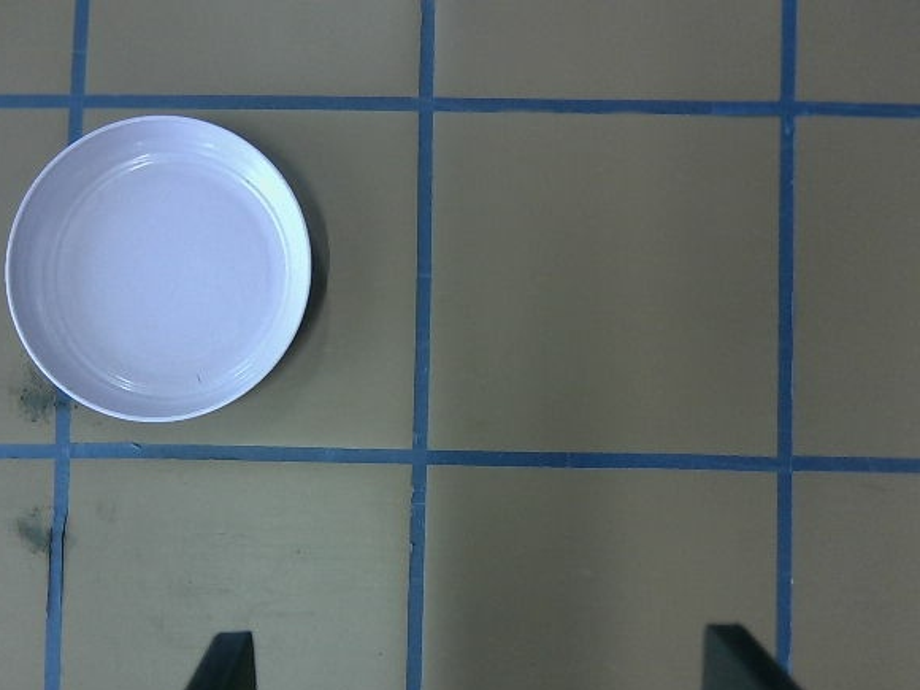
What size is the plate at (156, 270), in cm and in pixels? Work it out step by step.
True span ~ 19.7 cm
Edge pixels: (157, 116), (157, 421)
Apparent span = 421 - 116 = 305 px
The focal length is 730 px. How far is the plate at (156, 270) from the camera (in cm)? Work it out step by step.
Depth = focal length * true span / apparent span = 730 * 19.7 / 305 = 47.2 cm
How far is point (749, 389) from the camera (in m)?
0.481
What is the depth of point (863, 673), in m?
0.471
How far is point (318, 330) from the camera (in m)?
0.489
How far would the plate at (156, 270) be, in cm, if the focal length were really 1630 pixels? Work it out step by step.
Depth = focal length * true span / apparent span = 1630 * 19.7 / 305 = 105.3 cm
